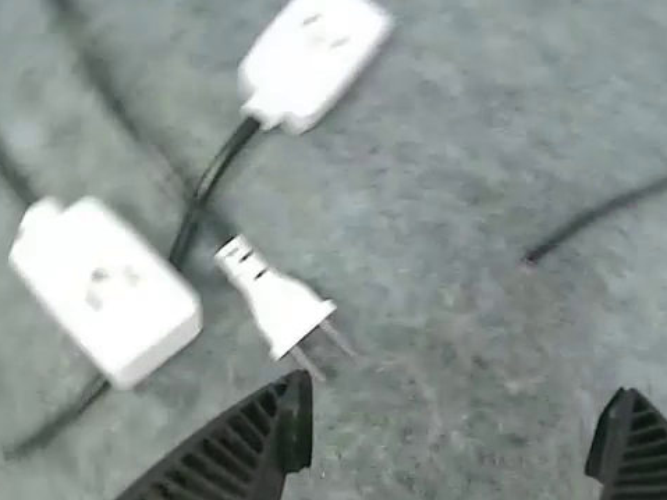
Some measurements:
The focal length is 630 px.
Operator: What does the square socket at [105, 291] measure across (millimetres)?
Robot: 33 millimetres
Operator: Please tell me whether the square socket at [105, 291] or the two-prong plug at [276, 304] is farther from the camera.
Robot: the two-prong plug
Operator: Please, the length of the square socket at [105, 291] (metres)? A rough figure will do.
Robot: 0.06 metres
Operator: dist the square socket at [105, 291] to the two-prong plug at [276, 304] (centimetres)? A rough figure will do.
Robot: 5 centimetres
